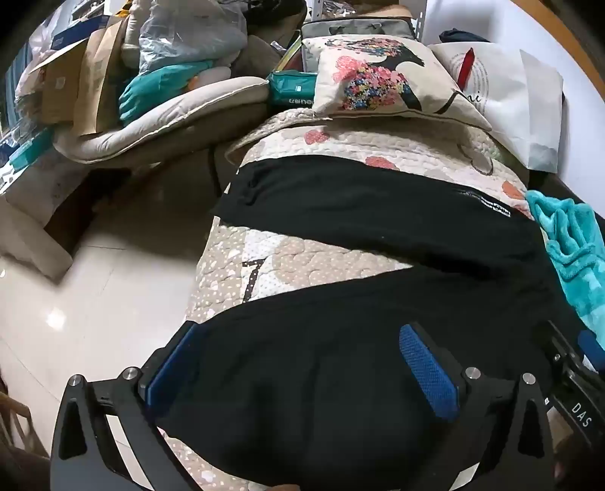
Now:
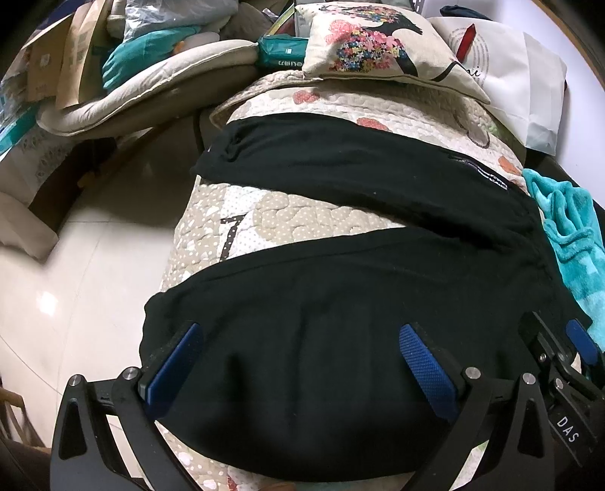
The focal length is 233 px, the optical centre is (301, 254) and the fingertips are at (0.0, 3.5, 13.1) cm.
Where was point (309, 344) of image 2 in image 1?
[321, 378]
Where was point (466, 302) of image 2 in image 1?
[465, 333]
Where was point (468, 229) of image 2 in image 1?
[470, 263]
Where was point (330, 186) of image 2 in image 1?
[342, 231]
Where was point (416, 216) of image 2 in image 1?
[421, 256]
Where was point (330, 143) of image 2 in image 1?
[341, 187]
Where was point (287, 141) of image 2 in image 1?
[301, 185]
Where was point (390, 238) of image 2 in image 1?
[397, 279]
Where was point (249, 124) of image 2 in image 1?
[265, 167]
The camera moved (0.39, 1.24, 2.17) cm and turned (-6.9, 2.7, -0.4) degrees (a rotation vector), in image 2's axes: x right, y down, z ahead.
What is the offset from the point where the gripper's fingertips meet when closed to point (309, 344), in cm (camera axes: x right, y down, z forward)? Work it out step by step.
Same point in image 1: (321, 378)
Lens distortion: too large to triangulate
Depth ≈ 13.6 cm
Right of the camera ≈ 0.5 cm
Down from the camera ≈ 5.6 cm
Offset = (right, down, depth) - fingertips = (0.5, 5.6, 13.6) - (0.0, 3.5, 13.1) = (0.5, 2.1, 0.5) cm
Between the fingers? no
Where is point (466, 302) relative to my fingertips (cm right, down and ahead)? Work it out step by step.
Same point in image 1: (465, 333)
Lens distortion: too large to triangulate
Depth ≈ 16.2 cm
Right of the camera ≈ 14.3 cm
Down from the camera ≈ 4.2 cm
Offset = (right, down, depth) - fingertips = (14.3, 4.2, 16.2) - (0.0, 3.5, 13.1) = (14.3, 0.7, 3.1) cm
Between the fingers? no
